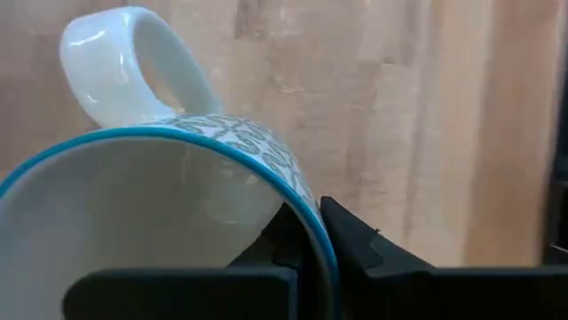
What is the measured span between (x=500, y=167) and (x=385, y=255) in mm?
182

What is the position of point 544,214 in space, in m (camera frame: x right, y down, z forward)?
(0.177, 0.036, 0.195)

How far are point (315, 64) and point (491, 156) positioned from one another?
13.6 cm

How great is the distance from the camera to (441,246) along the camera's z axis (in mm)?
196

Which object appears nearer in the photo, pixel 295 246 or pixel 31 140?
pixel 295 246

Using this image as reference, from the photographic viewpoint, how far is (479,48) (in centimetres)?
19.5

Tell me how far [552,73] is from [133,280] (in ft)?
0.876

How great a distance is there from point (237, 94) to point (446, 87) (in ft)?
0.470

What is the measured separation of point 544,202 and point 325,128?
0.159m

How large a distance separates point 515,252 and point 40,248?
255 mm

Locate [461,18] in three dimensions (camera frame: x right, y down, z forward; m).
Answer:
(0.120, -0.099, 0.195)

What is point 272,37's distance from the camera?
19.6 centimetres

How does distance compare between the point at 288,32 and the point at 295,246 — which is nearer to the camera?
the point at 295,246

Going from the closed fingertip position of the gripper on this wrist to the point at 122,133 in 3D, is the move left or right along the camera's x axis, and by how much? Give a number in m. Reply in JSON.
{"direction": "left", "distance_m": 0.042}

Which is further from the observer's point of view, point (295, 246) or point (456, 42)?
point (456, 42)

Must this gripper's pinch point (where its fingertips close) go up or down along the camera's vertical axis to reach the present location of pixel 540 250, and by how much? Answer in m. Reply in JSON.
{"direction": "down", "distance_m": 0.041}

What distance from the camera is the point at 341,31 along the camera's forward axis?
7.69 inches

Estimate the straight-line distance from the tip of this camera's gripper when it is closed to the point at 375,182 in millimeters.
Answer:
100

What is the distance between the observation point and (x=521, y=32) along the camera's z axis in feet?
0.637

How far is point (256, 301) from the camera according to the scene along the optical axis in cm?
3.5

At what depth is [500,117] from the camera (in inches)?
7.67

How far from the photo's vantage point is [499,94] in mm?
195

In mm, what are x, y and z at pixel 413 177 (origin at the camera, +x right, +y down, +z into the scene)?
(87, 10, 195)

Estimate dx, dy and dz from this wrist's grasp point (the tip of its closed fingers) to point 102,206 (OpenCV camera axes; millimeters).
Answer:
(-64, -6, -26)

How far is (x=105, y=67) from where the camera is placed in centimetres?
7.3
